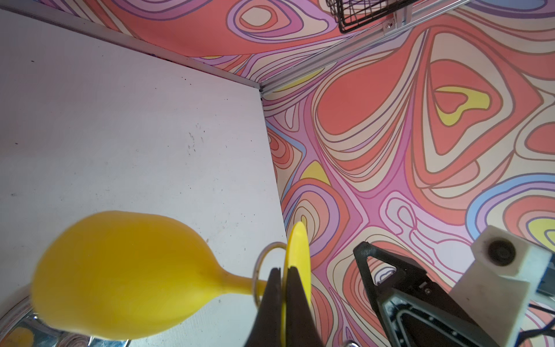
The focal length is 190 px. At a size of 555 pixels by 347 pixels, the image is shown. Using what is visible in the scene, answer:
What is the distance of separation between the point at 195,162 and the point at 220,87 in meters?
0.220

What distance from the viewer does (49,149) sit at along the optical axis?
265 mm

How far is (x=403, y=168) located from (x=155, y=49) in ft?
2.198

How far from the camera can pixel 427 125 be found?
1.653 feet

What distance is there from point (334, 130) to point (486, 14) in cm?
40.0

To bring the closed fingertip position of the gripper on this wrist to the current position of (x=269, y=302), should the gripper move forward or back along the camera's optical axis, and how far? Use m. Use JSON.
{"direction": "back", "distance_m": 0.023}

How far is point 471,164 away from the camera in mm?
467

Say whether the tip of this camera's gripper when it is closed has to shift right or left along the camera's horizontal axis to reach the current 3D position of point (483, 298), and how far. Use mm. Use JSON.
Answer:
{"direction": "right", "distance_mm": 175}

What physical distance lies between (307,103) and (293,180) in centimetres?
26.5

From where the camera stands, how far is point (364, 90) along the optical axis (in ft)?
1.886

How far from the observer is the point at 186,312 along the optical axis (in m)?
0.113

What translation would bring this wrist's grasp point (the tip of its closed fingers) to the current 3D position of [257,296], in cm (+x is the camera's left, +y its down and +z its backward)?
(1.1, 1.5, -1.4)

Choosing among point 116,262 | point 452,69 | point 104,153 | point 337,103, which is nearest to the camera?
point 116,262

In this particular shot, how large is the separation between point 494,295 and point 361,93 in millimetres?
528

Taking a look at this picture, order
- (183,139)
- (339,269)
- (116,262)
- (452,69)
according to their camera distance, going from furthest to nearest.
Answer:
(339,269)
(452,69)
(183,139)
(116,262)

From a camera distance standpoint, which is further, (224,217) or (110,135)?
(224,217)

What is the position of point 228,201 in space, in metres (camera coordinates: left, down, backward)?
(0.133, 0.076, -0.512)

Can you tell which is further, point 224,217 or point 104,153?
point 224,217

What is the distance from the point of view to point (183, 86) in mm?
444

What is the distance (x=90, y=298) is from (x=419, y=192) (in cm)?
64.4

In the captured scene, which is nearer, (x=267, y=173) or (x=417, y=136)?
(x=417, y=136)

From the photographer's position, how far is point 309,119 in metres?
0.679

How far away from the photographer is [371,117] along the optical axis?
22.54 inches

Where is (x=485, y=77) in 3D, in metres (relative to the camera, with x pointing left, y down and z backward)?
(-0.469, -0.198, -0.439)

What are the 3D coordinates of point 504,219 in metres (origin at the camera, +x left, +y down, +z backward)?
(-0.521, 0.105, -0.448)

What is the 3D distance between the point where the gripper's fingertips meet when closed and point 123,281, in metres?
0.081

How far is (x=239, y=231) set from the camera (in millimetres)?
532
